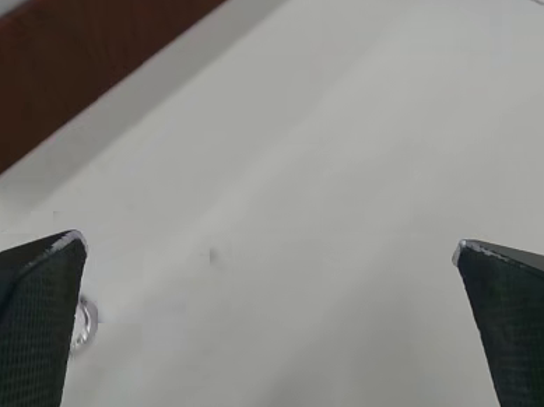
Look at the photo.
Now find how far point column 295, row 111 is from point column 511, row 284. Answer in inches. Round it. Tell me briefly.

It's about 5 inches.

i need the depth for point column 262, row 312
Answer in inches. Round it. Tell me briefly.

About 6 inches from the camera.

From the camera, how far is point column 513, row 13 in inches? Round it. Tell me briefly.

Somewhere near 9 inches.

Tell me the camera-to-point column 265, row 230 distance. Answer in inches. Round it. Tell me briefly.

Estimated at 7 inches.

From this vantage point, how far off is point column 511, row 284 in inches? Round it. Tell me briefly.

The camera is 3 inches from point column 511, row 284.

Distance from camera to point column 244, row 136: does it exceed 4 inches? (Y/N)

Y

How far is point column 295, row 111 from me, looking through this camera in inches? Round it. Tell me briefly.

About 8 inches.

